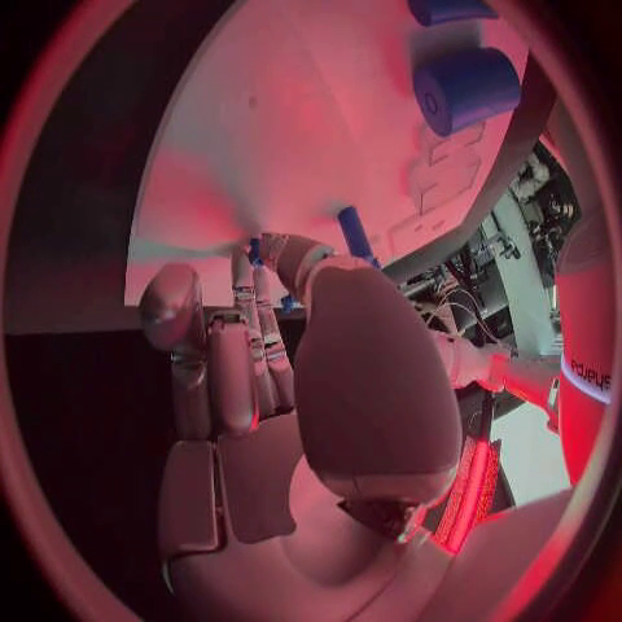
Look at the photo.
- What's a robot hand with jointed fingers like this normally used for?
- Grasping and manipulating objects
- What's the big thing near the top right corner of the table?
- It's a blue cylinder lying on its side.
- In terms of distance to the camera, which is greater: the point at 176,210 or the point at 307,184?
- The point at 307,184.
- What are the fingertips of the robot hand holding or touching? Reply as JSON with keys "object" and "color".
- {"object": "small piece", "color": "blue"}
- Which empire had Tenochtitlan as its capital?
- Tenochtitlan was the capital of the Aztec Empire.
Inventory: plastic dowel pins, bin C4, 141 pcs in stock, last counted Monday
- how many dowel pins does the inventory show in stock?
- The inventory shows 141 pcs of dowel pins in stock.
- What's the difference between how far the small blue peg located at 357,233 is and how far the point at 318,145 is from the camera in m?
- ~0.042 m.
